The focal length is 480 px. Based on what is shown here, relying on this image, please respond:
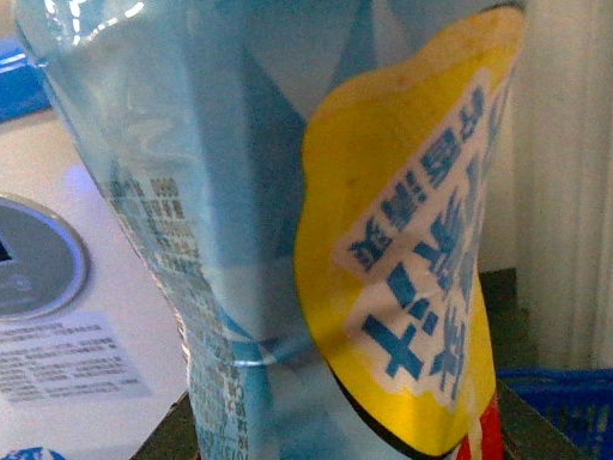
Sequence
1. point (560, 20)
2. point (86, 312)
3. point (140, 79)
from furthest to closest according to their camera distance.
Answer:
point (560, 20), point (86, 312), point (140, 79)

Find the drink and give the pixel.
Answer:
(275, 228)

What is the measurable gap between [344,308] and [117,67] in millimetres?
37

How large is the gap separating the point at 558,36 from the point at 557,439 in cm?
56.1

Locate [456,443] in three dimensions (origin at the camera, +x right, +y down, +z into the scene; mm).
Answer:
(20, 29, 63)

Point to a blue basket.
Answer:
(601, 419)

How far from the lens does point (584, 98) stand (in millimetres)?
496

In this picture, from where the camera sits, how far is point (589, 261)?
1.881 feet

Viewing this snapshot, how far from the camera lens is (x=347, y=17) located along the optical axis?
4.9cm

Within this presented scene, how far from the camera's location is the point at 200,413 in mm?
65

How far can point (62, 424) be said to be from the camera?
30.2cm

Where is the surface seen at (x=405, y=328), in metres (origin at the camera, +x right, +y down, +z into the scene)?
(0.013, 0.013, 0.060)

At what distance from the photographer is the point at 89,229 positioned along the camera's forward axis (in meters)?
0.221

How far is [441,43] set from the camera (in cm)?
5.4

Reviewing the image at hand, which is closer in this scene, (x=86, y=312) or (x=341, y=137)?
(x=341, y=137)

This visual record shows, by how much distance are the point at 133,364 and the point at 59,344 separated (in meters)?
0.042

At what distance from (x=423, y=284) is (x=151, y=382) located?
253 millimetres

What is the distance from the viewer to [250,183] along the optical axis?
0.053 meters

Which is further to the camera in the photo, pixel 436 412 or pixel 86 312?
pixel 86 312
